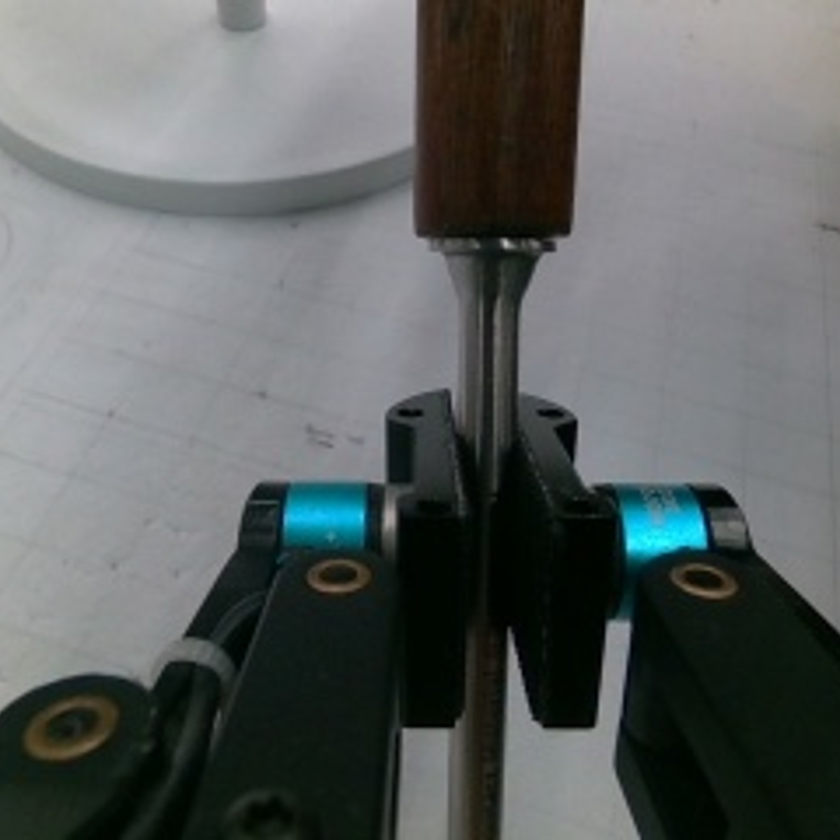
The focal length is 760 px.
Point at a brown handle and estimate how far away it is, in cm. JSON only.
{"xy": [498, 43], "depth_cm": 8.5}
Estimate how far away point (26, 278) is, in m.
0.23
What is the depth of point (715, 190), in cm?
27.5
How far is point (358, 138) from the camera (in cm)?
25.9
